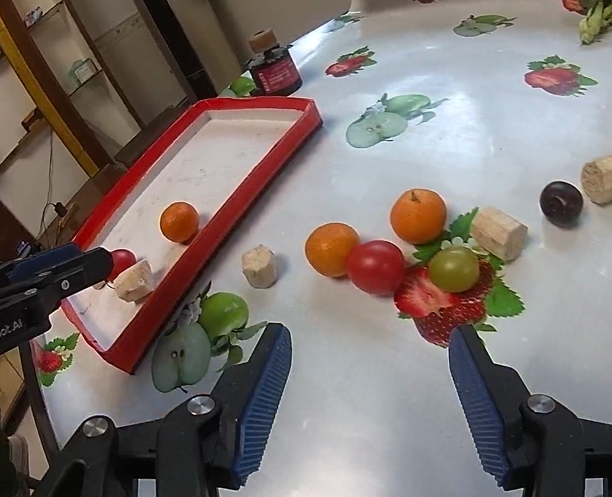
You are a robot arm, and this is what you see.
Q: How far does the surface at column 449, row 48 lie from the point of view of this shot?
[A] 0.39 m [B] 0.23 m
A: [A] 0.39 m
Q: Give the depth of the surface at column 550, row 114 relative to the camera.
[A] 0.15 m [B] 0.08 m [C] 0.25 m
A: [C] 0.25 m
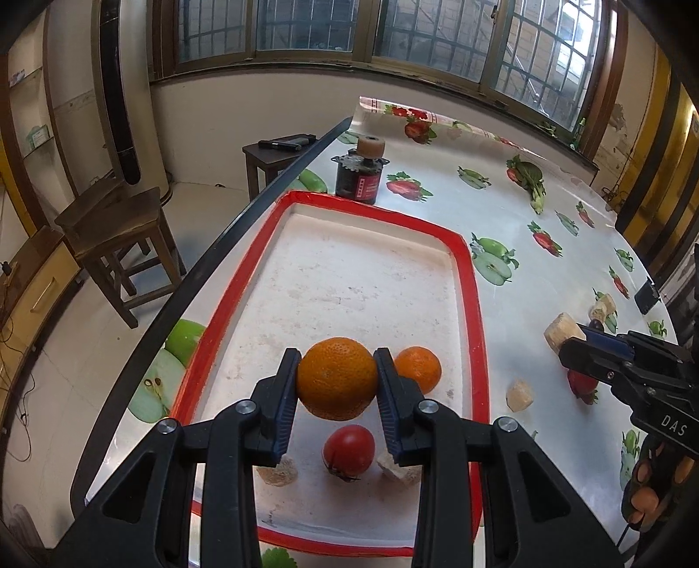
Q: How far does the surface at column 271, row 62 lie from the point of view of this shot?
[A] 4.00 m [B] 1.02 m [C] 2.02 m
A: [B] 1.02 m
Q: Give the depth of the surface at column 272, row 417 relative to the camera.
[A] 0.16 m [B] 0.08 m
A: [B] 0.08 m
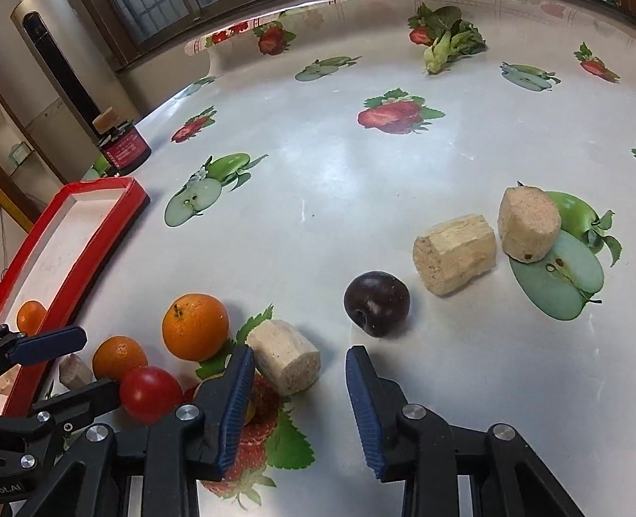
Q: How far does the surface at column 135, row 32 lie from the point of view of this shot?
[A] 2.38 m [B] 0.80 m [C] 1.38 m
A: [C] 1.38 m
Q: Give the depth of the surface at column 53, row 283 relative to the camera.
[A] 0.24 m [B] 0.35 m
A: [A] 0.24 m
